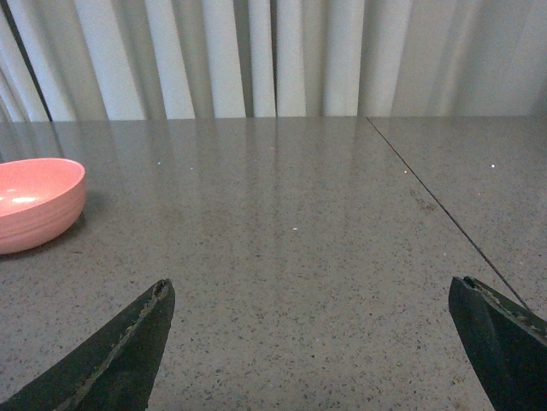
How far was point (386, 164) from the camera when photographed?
48.6cm

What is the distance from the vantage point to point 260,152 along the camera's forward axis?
531 millimetres

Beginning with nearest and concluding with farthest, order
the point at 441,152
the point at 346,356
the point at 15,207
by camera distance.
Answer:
the point at 346,356
the point at 15,207
the point at 441,152

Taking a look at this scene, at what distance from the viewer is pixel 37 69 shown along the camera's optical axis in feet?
2.13

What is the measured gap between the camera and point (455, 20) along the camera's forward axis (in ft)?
2.09

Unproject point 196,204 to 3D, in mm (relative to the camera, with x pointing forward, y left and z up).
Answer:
(389, 89, 6)

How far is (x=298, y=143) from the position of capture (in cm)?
56.5

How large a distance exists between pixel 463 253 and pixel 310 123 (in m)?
0.42

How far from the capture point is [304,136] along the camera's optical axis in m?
0.59

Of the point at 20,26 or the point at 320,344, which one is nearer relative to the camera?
the point at 320,344

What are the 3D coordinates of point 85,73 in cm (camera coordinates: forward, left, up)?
(66.9, 37.3, 27.0)

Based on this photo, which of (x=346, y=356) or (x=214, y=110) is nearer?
(x=346, y=356)

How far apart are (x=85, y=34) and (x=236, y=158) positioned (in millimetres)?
390

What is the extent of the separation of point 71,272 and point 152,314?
247 millimetres

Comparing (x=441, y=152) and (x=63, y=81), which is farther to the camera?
(x=63, y=81)

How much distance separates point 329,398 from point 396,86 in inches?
25.54

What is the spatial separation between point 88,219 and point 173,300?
0.31 meters

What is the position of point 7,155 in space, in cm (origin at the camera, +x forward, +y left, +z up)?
(54.1, 42.8, 8.7)

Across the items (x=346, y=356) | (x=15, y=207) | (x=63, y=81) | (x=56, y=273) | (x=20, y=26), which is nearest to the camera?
(x=346, y=356)

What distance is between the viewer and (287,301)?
10.03 inches

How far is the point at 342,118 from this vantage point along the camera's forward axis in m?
0.68

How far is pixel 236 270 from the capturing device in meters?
0.29

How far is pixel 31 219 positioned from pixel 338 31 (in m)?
0.58
